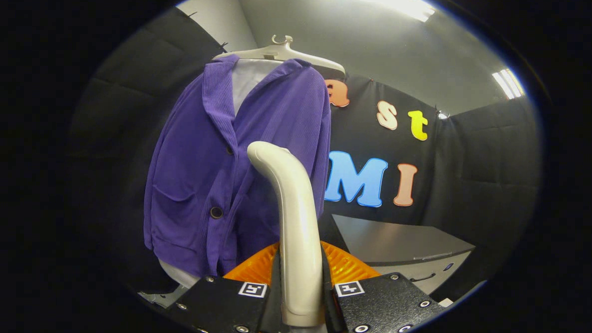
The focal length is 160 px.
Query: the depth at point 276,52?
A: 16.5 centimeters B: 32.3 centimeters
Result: B: 32.3 centimeters
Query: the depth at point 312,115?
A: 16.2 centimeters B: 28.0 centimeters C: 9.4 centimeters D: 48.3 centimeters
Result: B: 28.0 centimeters
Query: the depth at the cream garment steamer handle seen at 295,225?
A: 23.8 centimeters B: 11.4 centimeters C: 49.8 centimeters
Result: B: 11.4 centimeters
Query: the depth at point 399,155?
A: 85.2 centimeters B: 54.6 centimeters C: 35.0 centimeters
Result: A: 85.2 centimeters
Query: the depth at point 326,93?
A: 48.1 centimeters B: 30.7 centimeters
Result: B: 30.7 centimeters
